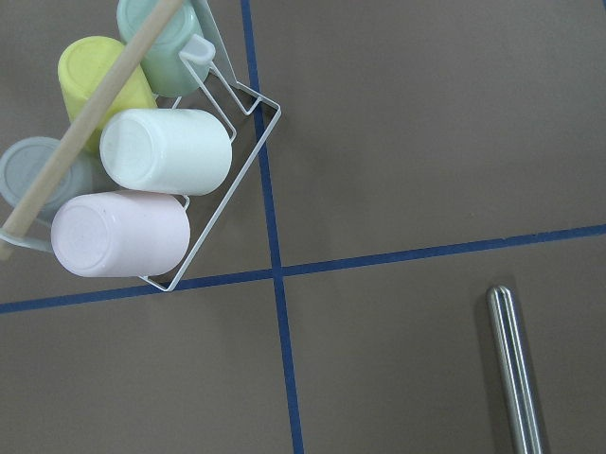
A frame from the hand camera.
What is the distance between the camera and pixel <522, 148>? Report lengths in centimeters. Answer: 46.3
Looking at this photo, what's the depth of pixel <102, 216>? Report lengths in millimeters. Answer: 298
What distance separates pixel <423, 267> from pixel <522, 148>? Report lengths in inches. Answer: 6.5
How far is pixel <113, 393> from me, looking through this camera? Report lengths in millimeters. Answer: 441
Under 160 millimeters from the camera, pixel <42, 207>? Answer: no
